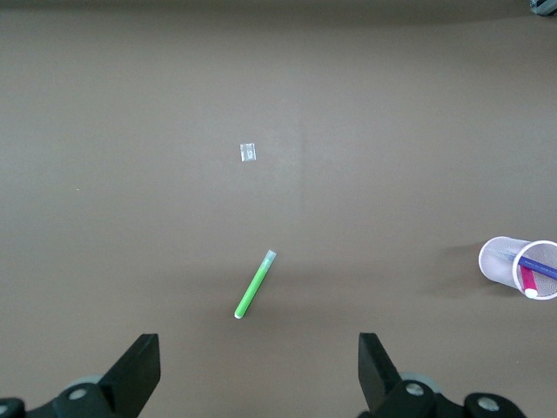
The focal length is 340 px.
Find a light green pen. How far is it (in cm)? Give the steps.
Location: (252, 289)
Edge pixels: (236, 318), (272, 251)
Size in the image = √((272 - 236)² + (318 - 251)²) = 76 px
True size ≈ 13.3 cm
Distance = focal length · true size / size in the image = 340 · 13.3 / 76 = 59.5 cm
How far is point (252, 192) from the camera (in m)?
0.59
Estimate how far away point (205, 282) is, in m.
0.60
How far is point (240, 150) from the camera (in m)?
0.58
